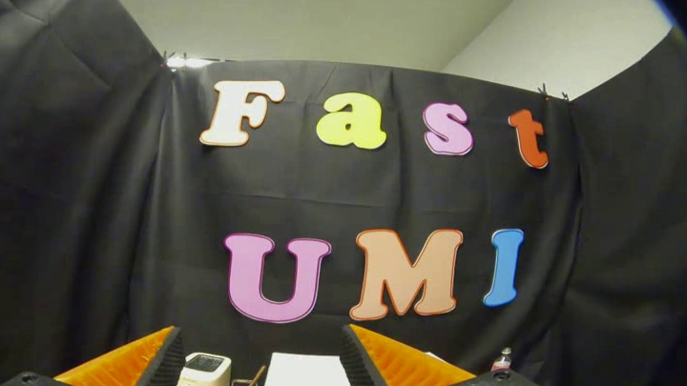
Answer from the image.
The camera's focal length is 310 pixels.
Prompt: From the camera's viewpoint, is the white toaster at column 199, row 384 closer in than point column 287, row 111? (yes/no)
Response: Yes.

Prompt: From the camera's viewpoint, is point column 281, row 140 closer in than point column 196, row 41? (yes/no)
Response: Yes.

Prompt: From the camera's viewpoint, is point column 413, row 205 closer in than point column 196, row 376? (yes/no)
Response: No.

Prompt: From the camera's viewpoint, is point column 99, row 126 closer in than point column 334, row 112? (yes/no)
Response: Yes.

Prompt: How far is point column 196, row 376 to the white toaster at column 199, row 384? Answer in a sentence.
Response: A string stretched from point column 196, row 376 to the white toaster at column 199, row 384 would measure 1.0 in.

